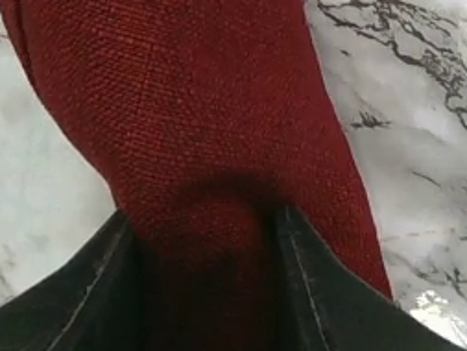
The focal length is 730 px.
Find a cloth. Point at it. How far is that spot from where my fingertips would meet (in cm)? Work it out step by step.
Where the fingertips would meet: at (211, 225), depth ≈ 14.9 cm
Cloth: at (152, 4), depth ≈ 11.9 cm
Ahead = object depth − fingertip depth = 11.9 − 14.9 = -3.0 cm
Right of the fingertips ≈ -0.8 cm
Down from the fingertips ≈ -4.0 cm
Total distance = √(ahead² + right² + down²) = √((-3.0)² + (-0.8)² + (-4.0)²) = 5.1 cm
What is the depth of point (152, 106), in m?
0.122
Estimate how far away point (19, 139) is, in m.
0.173
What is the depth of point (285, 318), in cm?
12.5
